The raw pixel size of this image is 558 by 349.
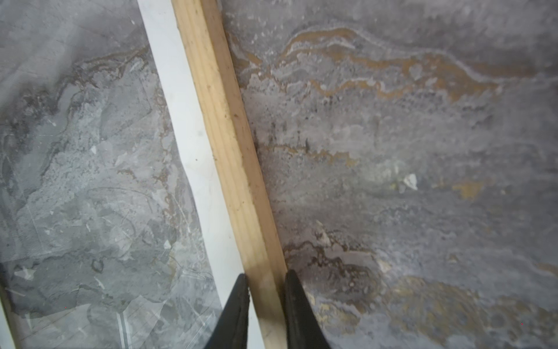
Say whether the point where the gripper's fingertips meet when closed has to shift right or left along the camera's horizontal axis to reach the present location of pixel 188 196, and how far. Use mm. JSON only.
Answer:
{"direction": "left", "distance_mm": 47}

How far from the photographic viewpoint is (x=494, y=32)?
7.2 centimetres

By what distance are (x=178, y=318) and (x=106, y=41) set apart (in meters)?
0.180

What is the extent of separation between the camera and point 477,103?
7.5 centimetres

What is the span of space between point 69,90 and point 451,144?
0.768 feet

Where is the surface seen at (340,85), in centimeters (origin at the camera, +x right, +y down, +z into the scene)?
(3.4, -3.7, 8.9)

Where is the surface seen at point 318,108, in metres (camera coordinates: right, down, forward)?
(0.025, -0.028, 0.093)

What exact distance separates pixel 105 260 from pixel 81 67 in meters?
0.134

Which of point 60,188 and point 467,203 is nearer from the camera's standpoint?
point 467,203

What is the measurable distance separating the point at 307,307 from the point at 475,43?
0.111 metres

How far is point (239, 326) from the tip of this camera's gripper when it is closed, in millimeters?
31

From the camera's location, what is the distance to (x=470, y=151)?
7.7 cm

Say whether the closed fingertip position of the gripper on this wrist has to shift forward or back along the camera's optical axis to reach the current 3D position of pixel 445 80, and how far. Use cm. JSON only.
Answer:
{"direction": "back", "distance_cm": 1.7}

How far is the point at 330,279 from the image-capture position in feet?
0.323

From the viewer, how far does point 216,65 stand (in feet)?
0.293

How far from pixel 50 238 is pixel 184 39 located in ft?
0.660

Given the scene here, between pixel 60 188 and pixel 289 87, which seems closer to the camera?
pixel 289 87

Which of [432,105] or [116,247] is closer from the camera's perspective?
[432,105]

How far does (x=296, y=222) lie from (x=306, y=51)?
0.078 m

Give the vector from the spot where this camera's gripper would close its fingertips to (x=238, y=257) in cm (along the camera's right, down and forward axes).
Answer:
(-1.5, -0.4, 1.9)

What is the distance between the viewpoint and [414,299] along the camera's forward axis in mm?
88

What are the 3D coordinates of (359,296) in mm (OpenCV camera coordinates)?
(46, 57, 95)

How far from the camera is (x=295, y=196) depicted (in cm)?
10.0

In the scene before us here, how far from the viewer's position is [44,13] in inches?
5.66

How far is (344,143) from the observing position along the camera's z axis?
9.0 cm
